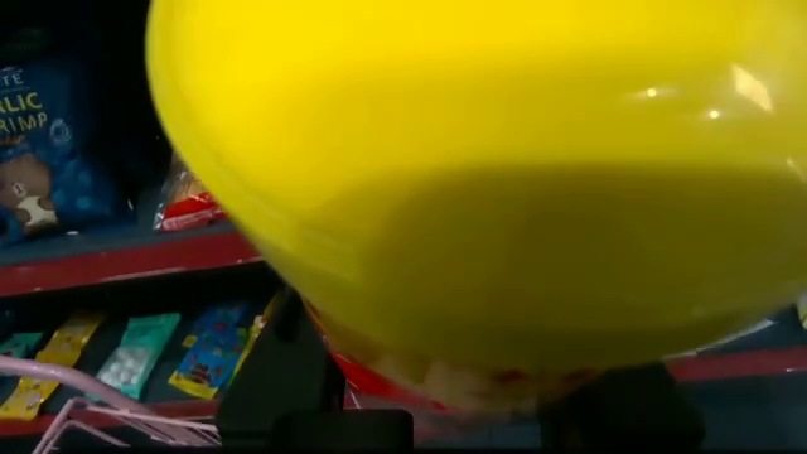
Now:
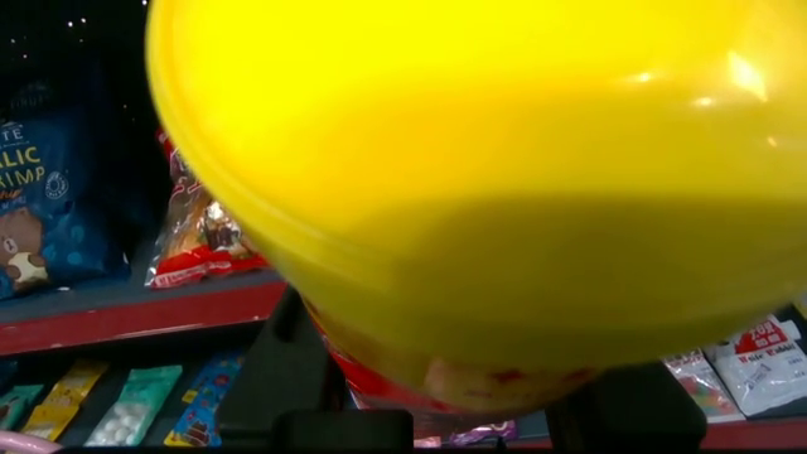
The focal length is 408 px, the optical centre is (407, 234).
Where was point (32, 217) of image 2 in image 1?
[38, 163]
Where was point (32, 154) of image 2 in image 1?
[33, 100]
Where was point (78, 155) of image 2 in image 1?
[80, 103]
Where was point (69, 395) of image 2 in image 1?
[71, 341]
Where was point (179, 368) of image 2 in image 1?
[177, 316]
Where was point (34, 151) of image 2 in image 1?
[35, 97]
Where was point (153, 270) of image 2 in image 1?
[160, 215]
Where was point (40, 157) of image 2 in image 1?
[42, 103]
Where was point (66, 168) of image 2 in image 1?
[69, 115]
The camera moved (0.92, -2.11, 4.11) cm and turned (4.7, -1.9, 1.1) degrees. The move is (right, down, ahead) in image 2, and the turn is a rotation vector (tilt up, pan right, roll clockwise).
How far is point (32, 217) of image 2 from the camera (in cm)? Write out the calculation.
Same point in image 1: (38, 163)
Lens distortion: too large to triangulate
Depth ~ 54.5 cm
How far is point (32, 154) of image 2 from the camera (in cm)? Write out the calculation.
Same point in image 1: (33, 100)
Lens distortion: too large to triangulate
Depth ~ 55.1 cm
